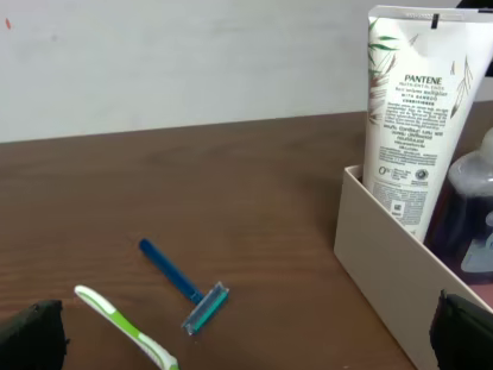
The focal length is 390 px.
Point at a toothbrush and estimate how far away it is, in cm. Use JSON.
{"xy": [90, 298], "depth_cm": 30.7}
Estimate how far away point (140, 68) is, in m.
0.554
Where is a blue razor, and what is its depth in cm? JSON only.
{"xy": [207, 302], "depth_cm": 30.3}
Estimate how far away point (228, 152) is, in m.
0.533
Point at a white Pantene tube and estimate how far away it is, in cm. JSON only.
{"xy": [431, 48], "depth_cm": 22.3}
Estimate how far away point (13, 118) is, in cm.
56.3
